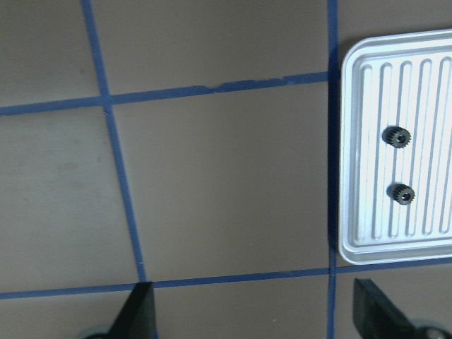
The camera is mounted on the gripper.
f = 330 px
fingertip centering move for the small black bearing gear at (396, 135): 0.170 metres right and 0.072 metres up
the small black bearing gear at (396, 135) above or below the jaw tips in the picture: above
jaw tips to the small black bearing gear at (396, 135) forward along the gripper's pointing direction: 0.203 metres
